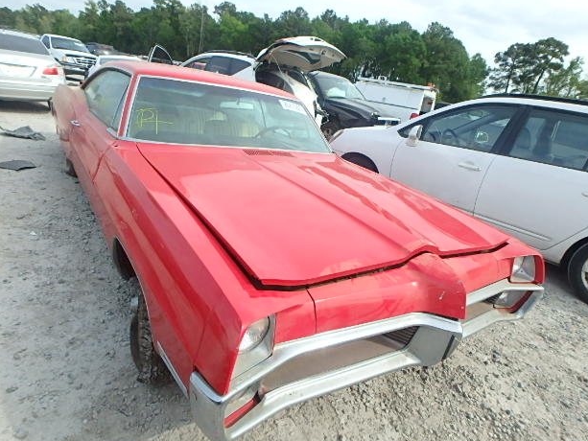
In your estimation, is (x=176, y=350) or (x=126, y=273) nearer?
(x=176, y=350)

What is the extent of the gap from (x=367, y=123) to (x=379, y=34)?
40.3 metres

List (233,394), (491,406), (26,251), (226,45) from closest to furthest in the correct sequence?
(233,394) < (491,406) < (26,251) < (226,45)

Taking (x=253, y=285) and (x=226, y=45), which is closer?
(x=253, y=285)

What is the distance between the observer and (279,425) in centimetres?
172

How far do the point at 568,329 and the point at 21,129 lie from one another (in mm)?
7122

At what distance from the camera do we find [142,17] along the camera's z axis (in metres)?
56.1

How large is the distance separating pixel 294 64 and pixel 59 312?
18.7ft

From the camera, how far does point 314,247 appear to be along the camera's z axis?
1495mm

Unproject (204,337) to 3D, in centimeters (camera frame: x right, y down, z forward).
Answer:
(-28, 37, 118)

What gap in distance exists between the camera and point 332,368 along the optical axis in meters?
1.46

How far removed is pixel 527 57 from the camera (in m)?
43.2

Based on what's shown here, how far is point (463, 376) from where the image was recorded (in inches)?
87.1

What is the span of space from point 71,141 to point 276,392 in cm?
320

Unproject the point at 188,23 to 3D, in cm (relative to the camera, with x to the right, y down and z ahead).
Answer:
(-1441, -2691, 5035)

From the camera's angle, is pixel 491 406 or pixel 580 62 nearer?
pixel 491 406

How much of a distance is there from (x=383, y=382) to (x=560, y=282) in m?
2.53

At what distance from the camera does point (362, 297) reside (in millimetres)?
1364

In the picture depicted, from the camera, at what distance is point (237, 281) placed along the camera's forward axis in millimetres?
1254

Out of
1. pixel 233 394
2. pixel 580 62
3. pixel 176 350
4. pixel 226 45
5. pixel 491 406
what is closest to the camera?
pixel 233 394

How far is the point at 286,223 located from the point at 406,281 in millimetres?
555

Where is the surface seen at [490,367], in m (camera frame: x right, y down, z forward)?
(1.22, 0.91, 2.32)

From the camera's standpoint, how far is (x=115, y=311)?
7.42ft
